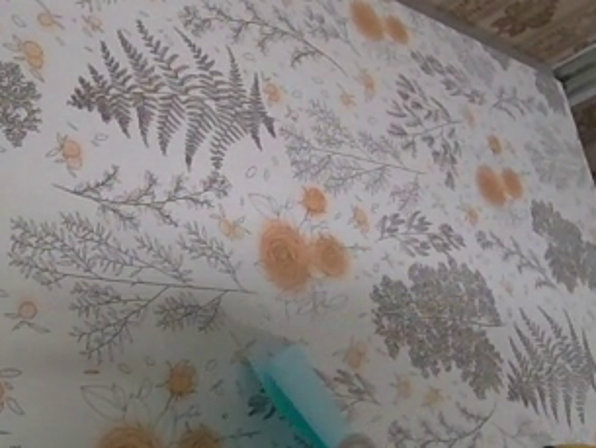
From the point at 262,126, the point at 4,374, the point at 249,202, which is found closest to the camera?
the point at 4,374

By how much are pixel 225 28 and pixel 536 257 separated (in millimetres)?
358

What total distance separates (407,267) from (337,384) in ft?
0.420

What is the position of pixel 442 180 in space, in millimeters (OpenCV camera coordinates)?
(116, -36, 645)

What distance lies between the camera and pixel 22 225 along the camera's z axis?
35.8 cm

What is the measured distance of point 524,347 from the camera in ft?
2.100

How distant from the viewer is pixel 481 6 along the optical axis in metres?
0.806

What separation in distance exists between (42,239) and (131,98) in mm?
114

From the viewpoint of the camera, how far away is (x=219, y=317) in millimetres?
426

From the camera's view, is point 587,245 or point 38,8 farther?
point 587,245

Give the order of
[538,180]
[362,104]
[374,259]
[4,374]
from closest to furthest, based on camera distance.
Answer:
[4,374], [374,259], [362,104], [538,180]

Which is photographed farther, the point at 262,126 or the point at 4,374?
the point at 262,126

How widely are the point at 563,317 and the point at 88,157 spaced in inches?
18.53

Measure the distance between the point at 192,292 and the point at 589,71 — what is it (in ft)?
2.230

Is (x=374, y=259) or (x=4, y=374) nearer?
(x=4, y=374)

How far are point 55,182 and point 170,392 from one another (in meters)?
0.122

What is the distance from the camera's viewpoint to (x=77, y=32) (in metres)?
0.426

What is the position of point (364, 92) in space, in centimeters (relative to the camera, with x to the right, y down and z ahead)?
(5.1, -10.4, 61.3)

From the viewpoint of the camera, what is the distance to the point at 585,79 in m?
0.935

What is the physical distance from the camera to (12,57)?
0.388m

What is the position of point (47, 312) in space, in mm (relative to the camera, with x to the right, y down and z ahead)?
(-119, 42, 352)

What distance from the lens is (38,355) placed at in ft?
1.118

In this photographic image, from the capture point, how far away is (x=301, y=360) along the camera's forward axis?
455 mm
